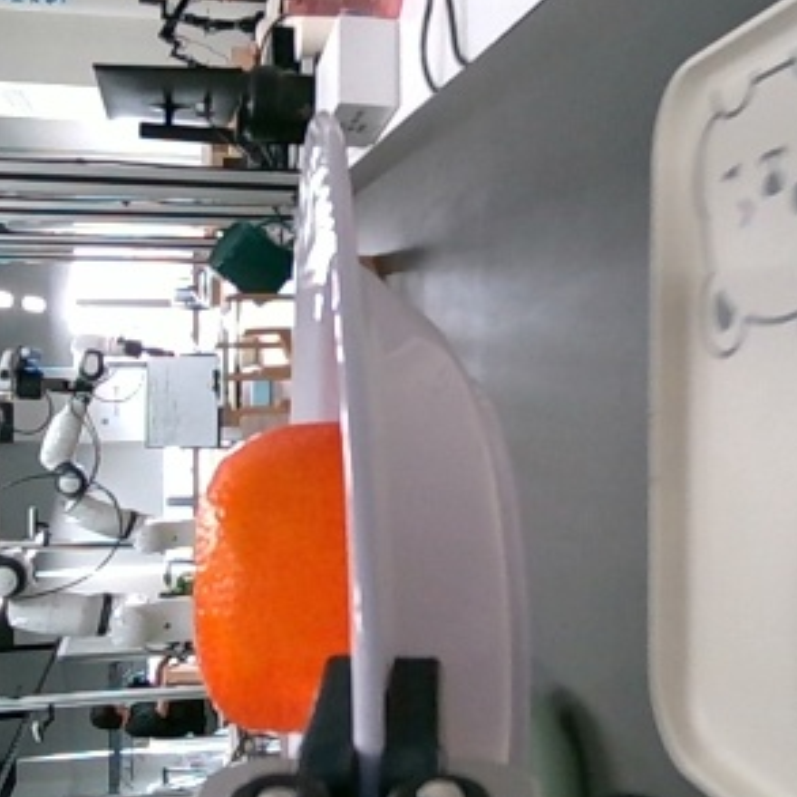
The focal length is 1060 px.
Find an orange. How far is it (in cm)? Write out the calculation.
Location: (270, 515)
Edge pixels: (264, 430), (277, 729)
Apparent size = sqrt((277 - 264)^2 + (729 - 430)^2) = 299 px
Real size ≈ 5.8 cm
Distance from the camera = focal length * real size / apparent size = 1060 * 5.8 / 299 = 20.6 cm
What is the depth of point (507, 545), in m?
0.17
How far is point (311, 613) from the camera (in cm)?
19.1
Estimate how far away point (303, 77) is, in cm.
128.9
